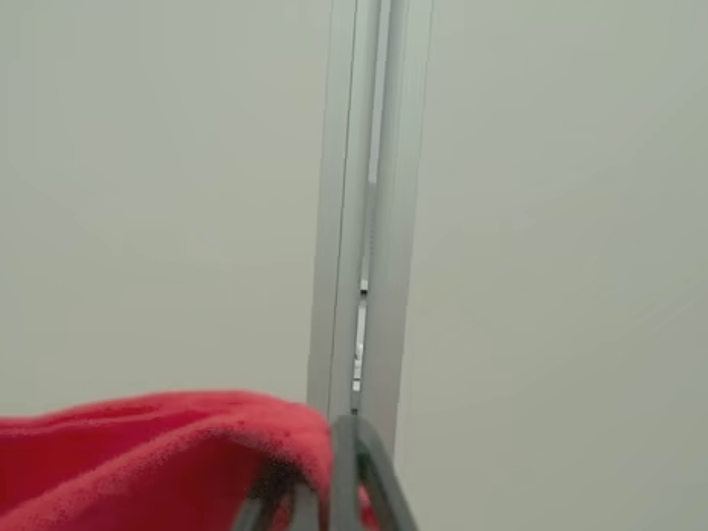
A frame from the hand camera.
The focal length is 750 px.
viewer distance to the surface at [633, 37] = 606 mm
depth reading for the surface at [342, 96] = 621 mm
the surface at [540, 479] distance from lens = 583 mm
the surface at [287, 385] range from camera = 591 mm
